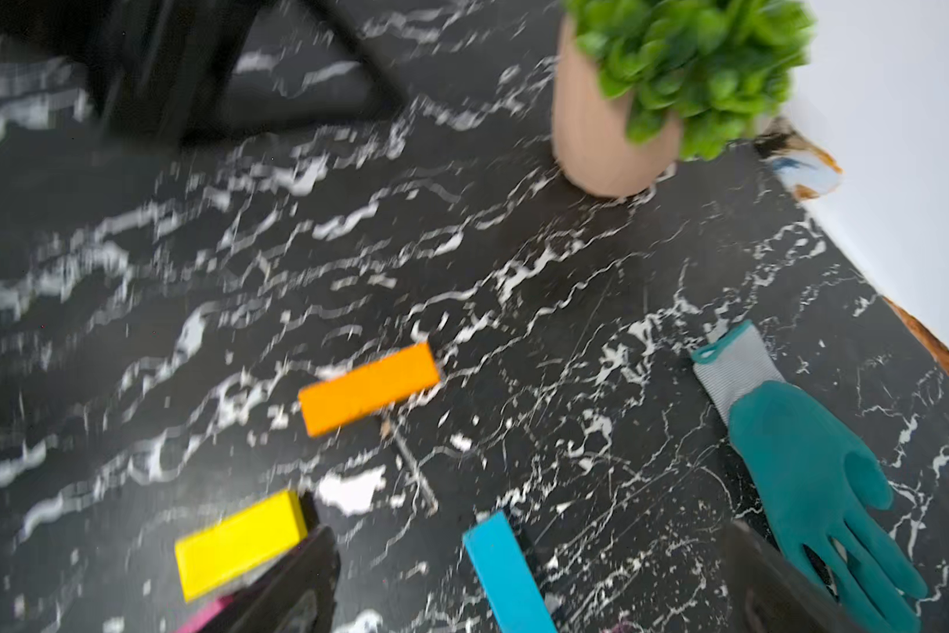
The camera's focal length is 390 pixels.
From the current fingertip position, the teal-blue block at pixel (508, 583) is reached by moving 1.6 centimeters to the left, 15.4 centimeters down and 8.6 centimeters forward.
In the pointing direction, the distance still to close between the jaws and the glove at pixel (818, 474) is 15.2 centimeters.
The end effector points straight at the yellow block at pixel (226, 549) after shifting 17.6 centimeters to the left and 11.9 centimeters down.
The gap between the jaw tips and the plant at pixel (697, 39) is about 23.5 centimeters.
